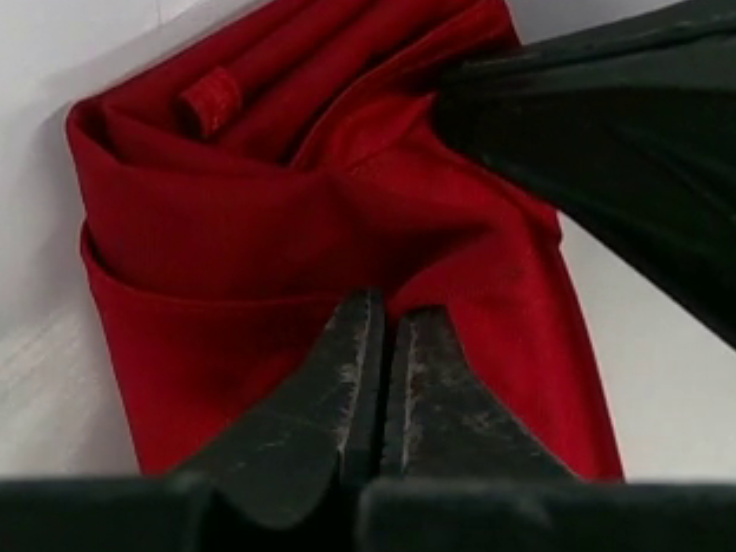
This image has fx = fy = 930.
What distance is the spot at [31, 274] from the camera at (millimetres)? I'd say 156 millimeters.
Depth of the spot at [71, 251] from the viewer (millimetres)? 158 millimeters, roughly.
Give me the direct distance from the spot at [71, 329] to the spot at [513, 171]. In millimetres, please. Looks like 82 millimeters.
